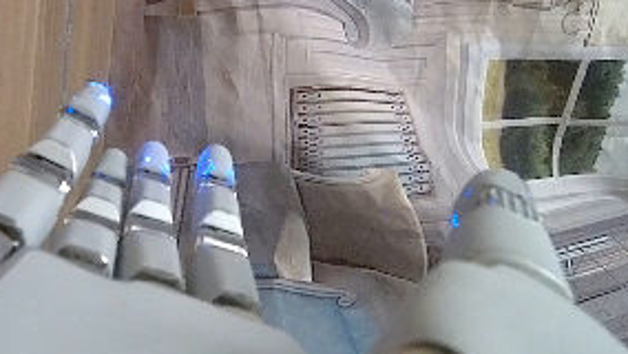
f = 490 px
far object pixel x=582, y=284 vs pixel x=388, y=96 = pixel x=582, y=284
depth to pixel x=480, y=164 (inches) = 29.6
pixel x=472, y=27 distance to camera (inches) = 28.5
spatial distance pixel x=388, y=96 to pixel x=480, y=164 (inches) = 6.5
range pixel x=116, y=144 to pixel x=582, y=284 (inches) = 26.6
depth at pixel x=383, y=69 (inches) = 27.6
